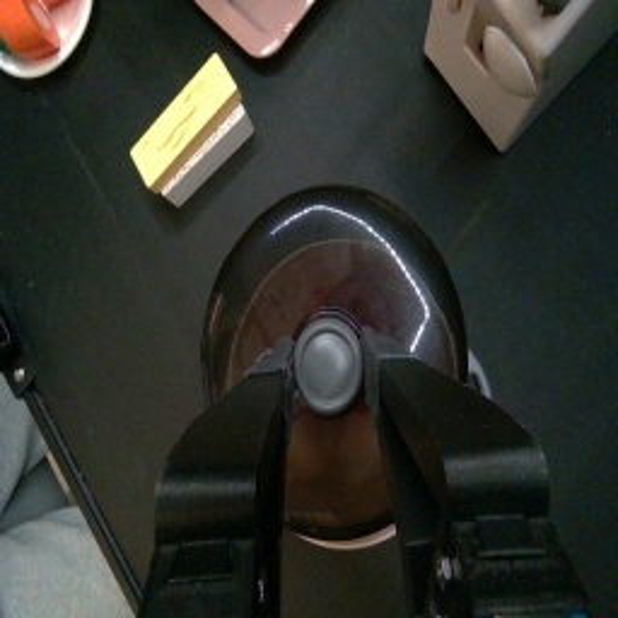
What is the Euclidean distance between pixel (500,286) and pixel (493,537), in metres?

0.199 m

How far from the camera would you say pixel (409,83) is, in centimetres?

26.8 cm

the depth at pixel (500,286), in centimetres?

24.3 cm

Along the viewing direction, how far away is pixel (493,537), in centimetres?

7.0 cm

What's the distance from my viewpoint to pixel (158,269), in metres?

0.287 m

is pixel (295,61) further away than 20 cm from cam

yep

